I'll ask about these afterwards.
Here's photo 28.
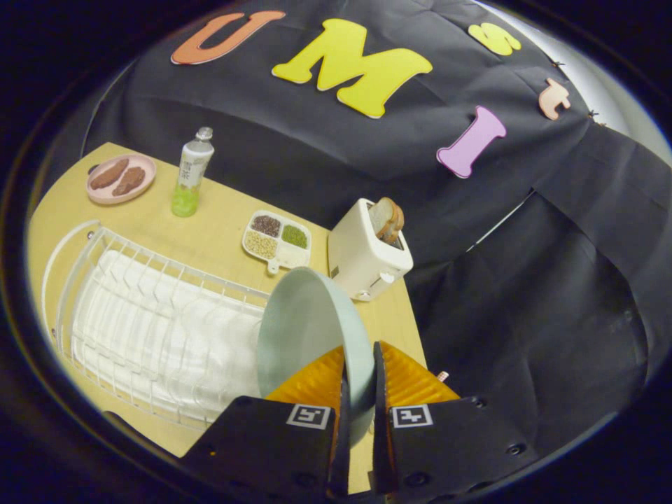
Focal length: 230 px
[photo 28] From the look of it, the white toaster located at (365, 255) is 0.46 m from the camera.
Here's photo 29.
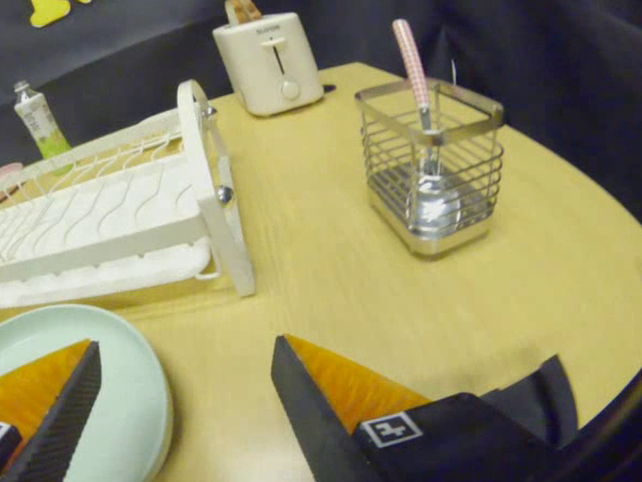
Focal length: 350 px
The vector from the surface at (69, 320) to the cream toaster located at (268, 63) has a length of 0.46 m.
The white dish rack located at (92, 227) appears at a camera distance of 0.33 m.
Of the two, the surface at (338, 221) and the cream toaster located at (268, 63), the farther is the cream toaster located at (268, 63).
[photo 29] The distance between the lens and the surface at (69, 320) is 0.20 m.
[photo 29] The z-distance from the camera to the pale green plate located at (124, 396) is 0.17 m.
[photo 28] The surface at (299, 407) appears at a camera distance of 0.06 m.
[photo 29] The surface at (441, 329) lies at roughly 0.21 m from the camera.
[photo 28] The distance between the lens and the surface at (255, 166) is 0.61 m.
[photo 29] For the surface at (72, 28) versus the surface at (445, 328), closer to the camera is the surface at (445, 328).
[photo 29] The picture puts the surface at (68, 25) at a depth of 0.50 m.
